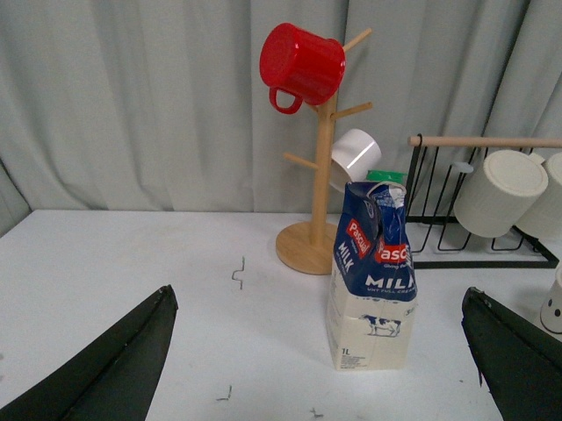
Is the fingertip distance to the cup near x=301, y=63 shorter than 670 millimeters? True or false?
Answer:
True
